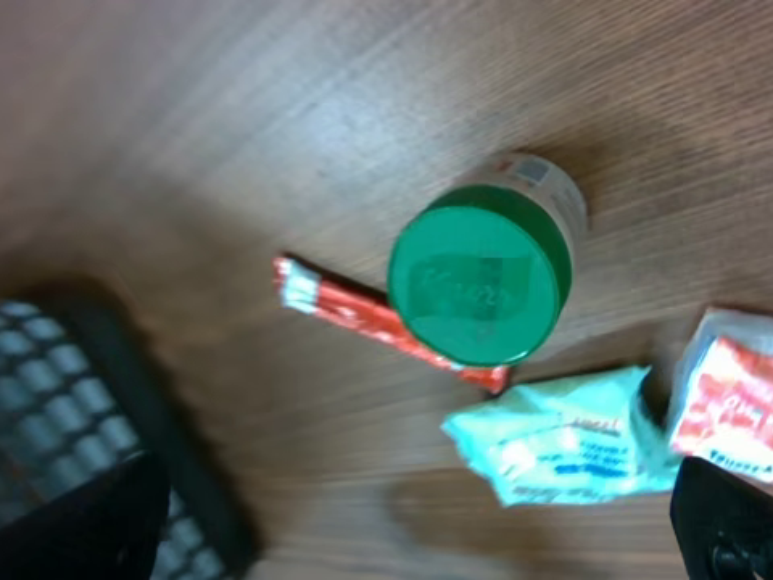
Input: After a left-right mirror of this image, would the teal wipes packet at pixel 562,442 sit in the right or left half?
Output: Left.
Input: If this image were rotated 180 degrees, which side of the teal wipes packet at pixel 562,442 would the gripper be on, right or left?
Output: Right.
